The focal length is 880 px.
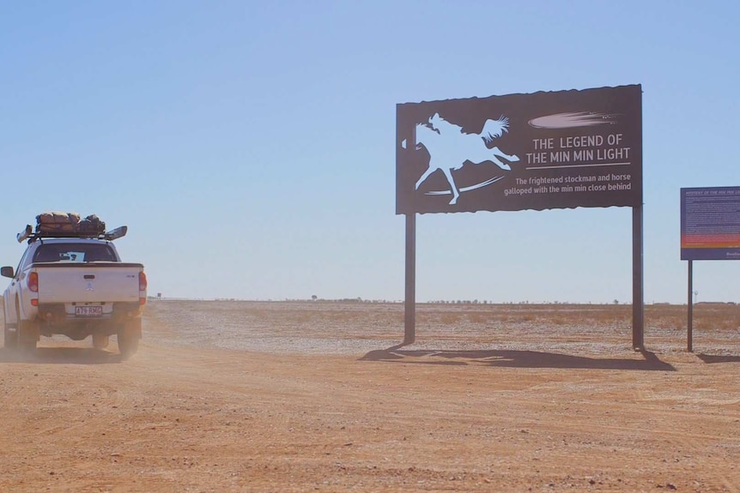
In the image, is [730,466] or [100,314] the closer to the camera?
[730,466]

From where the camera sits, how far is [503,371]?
15648 millimetres

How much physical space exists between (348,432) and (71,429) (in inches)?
109

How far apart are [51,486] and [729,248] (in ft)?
59.7

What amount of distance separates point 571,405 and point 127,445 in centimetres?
543

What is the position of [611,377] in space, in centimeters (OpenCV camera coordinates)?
(397, 216, 1447)

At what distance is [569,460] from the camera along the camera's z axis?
7.23m

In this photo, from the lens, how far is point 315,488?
6.33 meters

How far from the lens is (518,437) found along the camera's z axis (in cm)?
830

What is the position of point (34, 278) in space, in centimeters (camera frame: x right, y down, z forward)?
(-609, 58, 1602)

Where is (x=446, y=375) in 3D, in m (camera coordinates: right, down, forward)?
(1.30, 2.18, 14.93)

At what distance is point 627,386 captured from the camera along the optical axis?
43.0ft

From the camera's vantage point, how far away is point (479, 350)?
70.3 ft

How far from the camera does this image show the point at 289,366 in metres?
16.0

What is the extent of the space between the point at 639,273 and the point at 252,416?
1432 cm

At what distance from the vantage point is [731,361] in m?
18.1

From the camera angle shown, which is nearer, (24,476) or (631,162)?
(24,476)

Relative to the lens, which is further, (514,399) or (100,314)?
(100,314)

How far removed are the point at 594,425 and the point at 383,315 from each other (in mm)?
40127

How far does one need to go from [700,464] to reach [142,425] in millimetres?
5267

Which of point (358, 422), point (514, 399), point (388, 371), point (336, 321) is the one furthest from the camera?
point (336, 321)

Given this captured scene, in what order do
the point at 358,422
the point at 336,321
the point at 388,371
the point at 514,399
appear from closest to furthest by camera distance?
the point at 358,422, the point at 514,399, the point at 388,371, the point at 336,321

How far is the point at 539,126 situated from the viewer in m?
22.3
